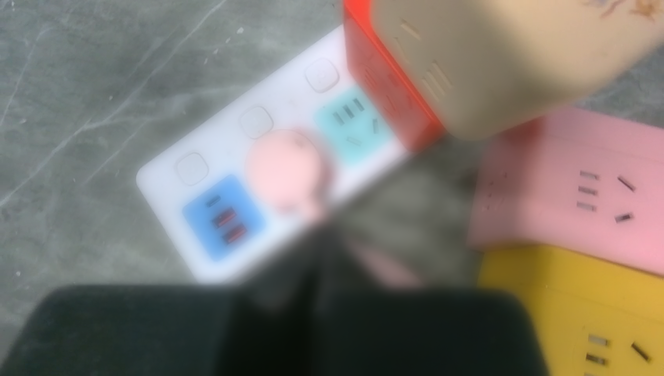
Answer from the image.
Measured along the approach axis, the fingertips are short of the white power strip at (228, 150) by 4.6 centimeters.
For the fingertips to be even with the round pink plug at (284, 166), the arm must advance 2.5 centimeters.
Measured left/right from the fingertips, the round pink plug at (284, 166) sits 1.9 centimeters to the left.
